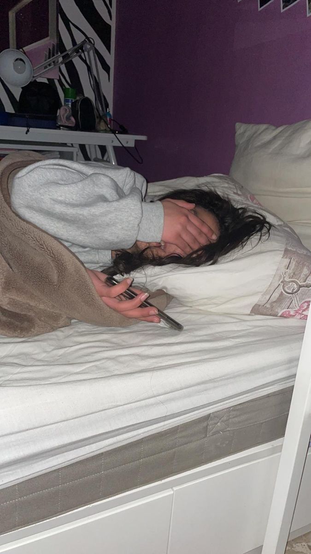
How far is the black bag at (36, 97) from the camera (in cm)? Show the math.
Edges: (18, 102), (61, 102)
True size: about 21.4 cm
Size in pixels = 61 - 18 = 43 px
Focal length: about 460 px
Depth = focal length * true size / size in pixels = 460 * 21.4 / 43 = 228.9 cm
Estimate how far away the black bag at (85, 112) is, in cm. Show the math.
Edges: (84, 96), (84, 131)
True size: about 16.8 cm
Size in pixels = 131 - 96 = 35 px
Depth = focal length * true size / size in pixels = 460 * 16.8 / 35 = 220.8 cm
